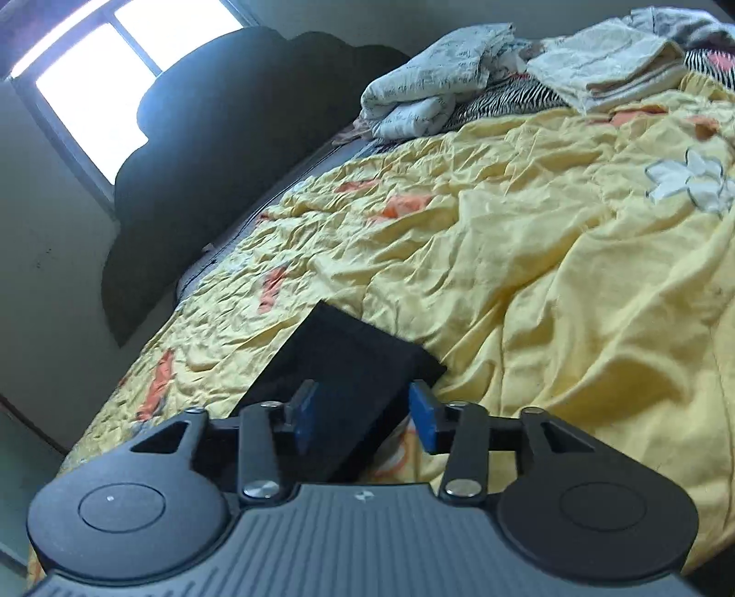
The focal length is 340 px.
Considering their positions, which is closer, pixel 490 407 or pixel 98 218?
pixel 490 407

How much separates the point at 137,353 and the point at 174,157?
2.856ft

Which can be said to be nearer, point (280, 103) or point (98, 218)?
point (98, 218)

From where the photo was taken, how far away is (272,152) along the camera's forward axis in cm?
137.8

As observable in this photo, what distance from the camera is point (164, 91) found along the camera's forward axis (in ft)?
3.528

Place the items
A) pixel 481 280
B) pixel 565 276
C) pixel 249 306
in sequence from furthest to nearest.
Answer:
pixel 249 306
pixel 481 280
pixel 565 276

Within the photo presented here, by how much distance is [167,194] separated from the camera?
121.3 cm

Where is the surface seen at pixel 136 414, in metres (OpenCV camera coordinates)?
(-0.364, 0.169, 0.443)

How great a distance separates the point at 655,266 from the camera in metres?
0.122

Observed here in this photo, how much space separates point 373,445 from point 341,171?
600 mm

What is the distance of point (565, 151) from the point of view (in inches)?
10.21

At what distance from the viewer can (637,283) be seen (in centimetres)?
12.4

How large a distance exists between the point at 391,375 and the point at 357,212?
31.7 cm

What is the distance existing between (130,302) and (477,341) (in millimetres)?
1500

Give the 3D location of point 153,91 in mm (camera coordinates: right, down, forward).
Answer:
(-907, -936, 1051)

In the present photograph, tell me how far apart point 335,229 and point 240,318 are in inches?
6.57

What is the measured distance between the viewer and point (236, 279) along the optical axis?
22.25 inches

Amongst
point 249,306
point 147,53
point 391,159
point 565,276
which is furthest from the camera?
point 147,53

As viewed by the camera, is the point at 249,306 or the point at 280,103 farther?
the point at 280,103

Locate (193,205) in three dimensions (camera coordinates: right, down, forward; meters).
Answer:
(-0.718, -0.435, 1.278)

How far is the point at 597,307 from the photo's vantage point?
132mm

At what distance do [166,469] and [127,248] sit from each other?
1.502 meters

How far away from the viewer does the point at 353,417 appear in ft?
0.542
